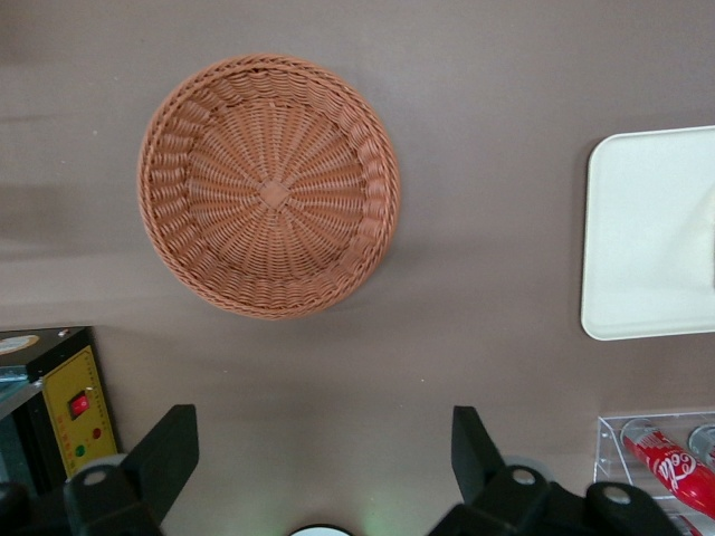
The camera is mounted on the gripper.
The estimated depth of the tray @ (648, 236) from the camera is 55 centimeters.
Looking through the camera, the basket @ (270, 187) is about 53 centimeters away.
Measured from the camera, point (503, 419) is 62 centimeters away.
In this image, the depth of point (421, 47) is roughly 49 centimeters.
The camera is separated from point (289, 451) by 64 centimeters.
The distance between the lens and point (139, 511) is 9 centimeters.
